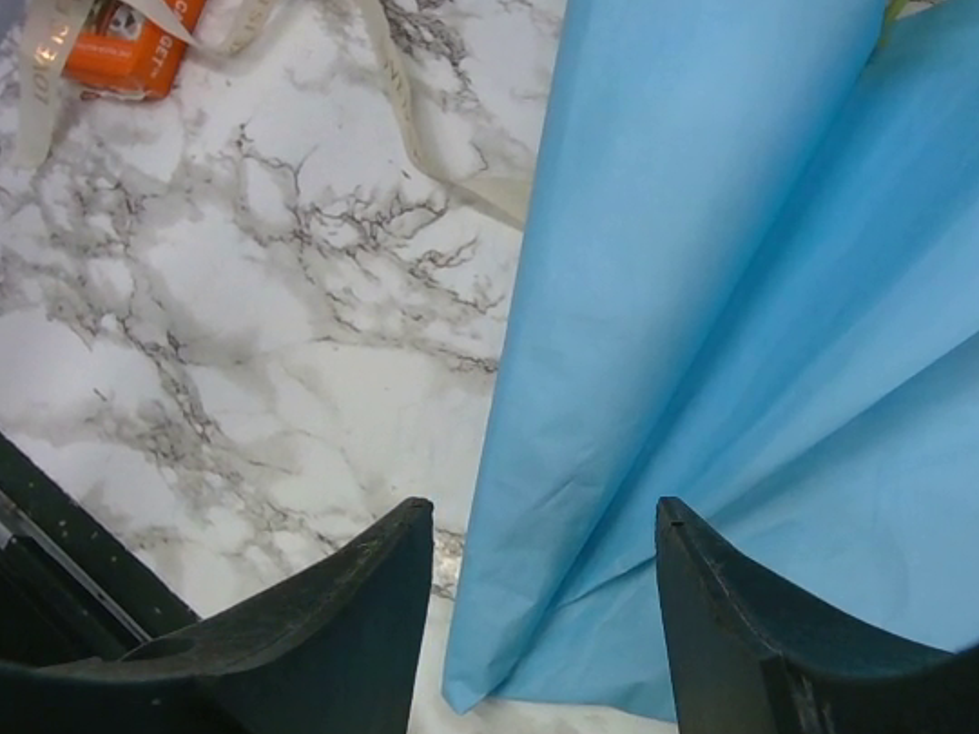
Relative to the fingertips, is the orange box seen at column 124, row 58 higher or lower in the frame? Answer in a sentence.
The orange box seen at column 124, row 58 is higher in the frame.
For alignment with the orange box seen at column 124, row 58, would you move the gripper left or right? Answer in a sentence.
That's left.
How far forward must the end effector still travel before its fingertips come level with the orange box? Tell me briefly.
Around 13.0 inches forward.
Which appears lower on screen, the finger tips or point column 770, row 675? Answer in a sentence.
In the photo, point column 770, row 675 appears lower than the finger tips.
